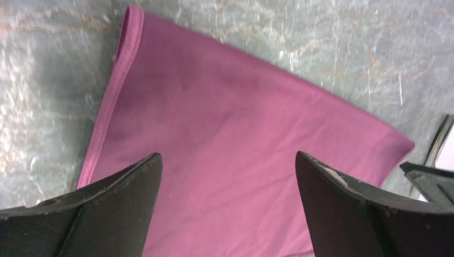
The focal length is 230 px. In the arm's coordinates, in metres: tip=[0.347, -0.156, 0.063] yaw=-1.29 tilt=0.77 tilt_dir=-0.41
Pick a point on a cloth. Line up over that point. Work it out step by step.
Cloth: pixel (202, 105)
Where the gripper would land: (194, 134)
Error right in the picture ≈ 0.008 m
Error up in the picture ≈ 0.024 m
Picture right, in the arm's axes = (cos(yaw), sin(yaw)) = (cos(-1.29), sin(-1.29)) = (0.277, -0.961)
Picture up, in the arm's axes = (-sin(yaw), cos(yaw)) = (0.961, 0.277)
Move = error right × picture right + error up × picture up = 0.008 × (0.277, -0.961) + 0.024 × (0.961, 0.277) = (0.025, -0.001) m
Target = tip + move = (0.347, -0.156) + (0.025, -0.001) = (0.372, -0.157) m
Distance to move = √(0.025² + (-0.001)²) = 0.025 m
Already lined up (within 0.02 m)? 0.025 ≥ 0.02, so no
